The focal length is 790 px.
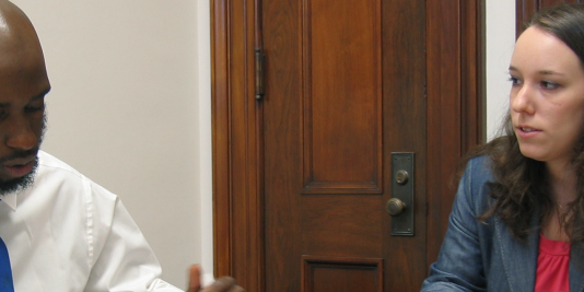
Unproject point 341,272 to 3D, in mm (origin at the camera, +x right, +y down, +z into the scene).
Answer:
(172, 441, 2773)

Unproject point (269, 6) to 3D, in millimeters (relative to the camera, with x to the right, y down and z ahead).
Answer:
(-83, -516, 2894)

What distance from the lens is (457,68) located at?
8.29 ft

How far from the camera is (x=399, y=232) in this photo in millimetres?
2648

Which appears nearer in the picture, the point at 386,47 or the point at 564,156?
the point at 564,156

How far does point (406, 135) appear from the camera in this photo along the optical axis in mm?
2646

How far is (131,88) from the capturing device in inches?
111

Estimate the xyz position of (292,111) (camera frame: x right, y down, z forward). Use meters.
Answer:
(0.00, -0.13, 2.85)

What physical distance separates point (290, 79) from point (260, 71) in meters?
0.12

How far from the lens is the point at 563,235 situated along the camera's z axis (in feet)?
5.87

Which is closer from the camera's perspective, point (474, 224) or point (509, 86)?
point (474, 224)

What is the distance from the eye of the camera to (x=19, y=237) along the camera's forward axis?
1.52 m

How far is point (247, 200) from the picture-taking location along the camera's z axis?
2961 mm

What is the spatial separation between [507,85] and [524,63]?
71 cm

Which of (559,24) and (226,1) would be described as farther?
(226,1)

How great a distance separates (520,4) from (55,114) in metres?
1.49

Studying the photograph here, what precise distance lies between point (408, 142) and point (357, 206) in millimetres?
285

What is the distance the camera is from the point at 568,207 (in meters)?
1.77

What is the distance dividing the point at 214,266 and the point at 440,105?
1094 millimetres

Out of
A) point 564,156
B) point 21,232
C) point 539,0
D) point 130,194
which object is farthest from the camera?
point 130,194

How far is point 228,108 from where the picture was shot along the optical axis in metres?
2.99

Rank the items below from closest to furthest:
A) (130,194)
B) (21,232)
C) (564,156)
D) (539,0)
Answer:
(21,232), (564,156), (539,0), (130,194)

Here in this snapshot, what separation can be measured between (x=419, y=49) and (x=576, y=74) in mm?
881
